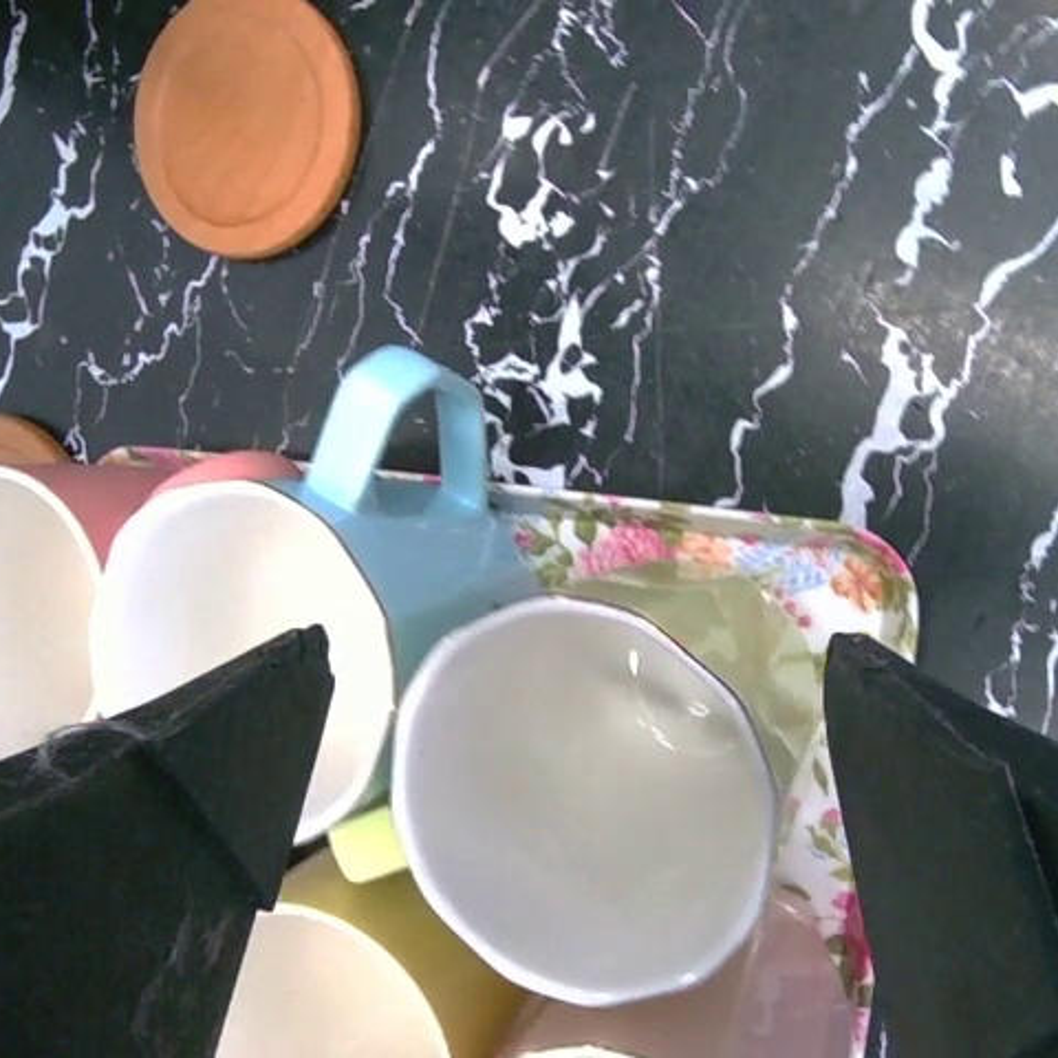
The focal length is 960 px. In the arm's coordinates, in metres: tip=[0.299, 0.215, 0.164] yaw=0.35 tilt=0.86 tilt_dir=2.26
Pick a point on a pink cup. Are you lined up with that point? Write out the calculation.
Pink cup: at (9, 527)
Where the gripper would land if lowered vertically: (645, 616)
Error right in the picture ≈ -0.183 m
Error up in the picture ≈ 0.012 m
Picture right, in the arm's axes = (cos(yaw), sin(yaw)) = (cos(0.35), sin(0.35)) = (0.939, 0.343)
Picture up, in the arm's axes = (-sin(yaw), cos(yaw)) = (-0.343, 0.939)
Move = error right × picture right + error up × picture up = -0.183 × (0.939, 0.343) + 0.012 × (-0.343, 0.939) = (-0.176, -0.052) m
Goal = tip + move = (0.299, 0.215) + (-0.176, -0.052) = (0.123, 0.163) m
Distance to move = √((-0.176)² + (-0.052)²) = 0.184 m
Lined up (within 0.02 m)? 0.184 ≥ 0.02, so no
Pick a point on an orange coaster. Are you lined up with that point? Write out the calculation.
Orange coaster: at (250, 111)
Where the gripper would land if lowered vertically: (645, 616)
Error right in the picture ≈ -0.172 m
Error up in the picture ≈ 0.149 m
Picture right, in the arm's axes = (cos(yaw), sin(yaw)) = (cos(0.35), sin(0.35)) = (0.939, 0.343)
Picture up, in the arm's axes = (-sin(yaw), cos(yaw)) = (-0.343, 0.939)
Move = error right × picture right + error up × picture up = -0.172 × (0.939, 0.343) + 0.149 × (-0.343, 0.939) = (-0.213, 0.081) m
Goal = tip + move = (0.299, 0.215) + (-0.213, 0.081) = (0.086, 0.296) m
Distance to move = √((-0.213)² + 0.081²) = 0.228 m
Lined up (within 0.02 m)? 0.228 ≥ 0.02, so no
